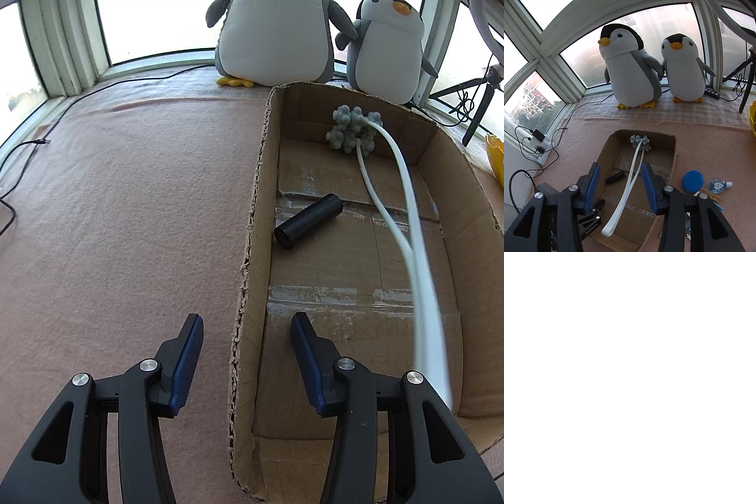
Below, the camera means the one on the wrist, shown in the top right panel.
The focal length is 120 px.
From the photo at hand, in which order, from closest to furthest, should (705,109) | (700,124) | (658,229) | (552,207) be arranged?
(552,207), (658,229), (700,124), (705,109)

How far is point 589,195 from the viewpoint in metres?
0.069

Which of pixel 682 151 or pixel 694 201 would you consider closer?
pixel 694 201

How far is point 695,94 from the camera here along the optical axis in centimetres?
32.0

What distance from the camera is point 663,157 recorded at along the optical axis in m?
0.272

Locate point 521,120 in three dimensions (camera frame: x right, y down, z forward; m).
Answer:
(-0.538, -0.039, 0.415)

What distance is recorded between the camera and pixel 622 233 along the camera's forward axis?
0.617 ft

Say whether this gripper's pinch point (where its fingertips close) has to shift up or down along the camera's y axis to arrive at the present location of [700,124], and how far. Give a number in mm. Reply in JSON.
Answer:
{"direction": "up", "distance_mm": 54}

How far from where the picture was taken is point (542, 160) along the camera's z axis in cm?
43.9

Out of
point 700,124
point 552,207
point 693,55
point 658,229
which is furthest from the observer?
point 700,124

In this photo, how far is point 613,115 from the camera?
0.457 metres

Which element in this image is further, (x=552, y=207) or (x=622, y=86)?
(x=622, y=86)

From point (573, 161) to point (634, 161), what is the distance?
24.4cm

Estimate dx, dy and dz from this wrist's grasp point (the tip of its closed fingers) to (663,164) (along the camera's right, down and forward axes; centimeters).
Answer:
(8.8, 4.1, 13.7)

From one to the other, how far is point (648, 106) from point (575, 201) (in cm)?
37.5

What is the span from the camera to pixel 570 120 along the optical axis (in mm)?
567

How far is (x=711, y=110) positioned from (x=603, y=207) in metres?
0.407

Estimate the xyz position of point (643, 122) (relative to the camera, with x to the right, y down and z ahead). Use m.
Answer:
(0.044, -0.011, 0.373)

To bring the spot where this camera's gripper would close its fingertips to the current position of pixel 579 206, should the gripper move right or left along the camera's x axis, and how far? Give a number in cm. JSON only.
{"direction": "left", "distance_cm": 2.2}

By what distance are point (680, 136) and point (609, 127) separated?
0.780 ft

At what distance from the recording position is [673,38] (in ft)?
0.755

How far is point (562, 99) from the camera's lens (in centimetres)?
63.1

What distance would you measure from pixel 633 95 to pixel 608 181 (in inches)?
10.77

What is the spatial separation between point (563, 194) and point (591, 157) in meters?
0.320

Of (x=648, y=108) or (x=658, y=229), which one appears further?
(x=648, y=108)

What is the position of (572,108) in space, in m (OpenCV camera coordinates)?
(-0.334, -0.106, 0.638)

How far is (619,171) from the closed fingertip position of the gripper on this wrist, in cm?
18.7
